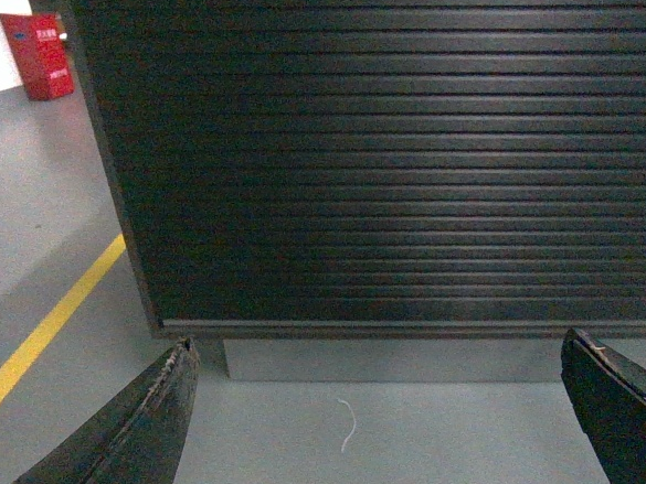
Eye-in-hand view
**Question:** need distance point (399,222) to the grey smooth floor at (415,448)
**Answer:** 345 millimetres.

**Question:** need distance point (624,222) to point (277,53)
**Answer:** 498 millimetres.

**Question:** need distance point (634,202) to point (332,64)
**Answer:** 426 millimetres.

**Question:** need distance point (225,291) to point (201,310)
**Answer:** 74 millimetres.

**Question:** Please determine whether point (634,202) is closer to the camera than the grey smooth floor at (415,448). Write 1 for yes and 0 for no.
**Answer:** 1

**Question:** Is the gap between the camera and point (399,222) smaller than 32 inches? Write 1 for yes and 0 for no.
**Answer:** 1

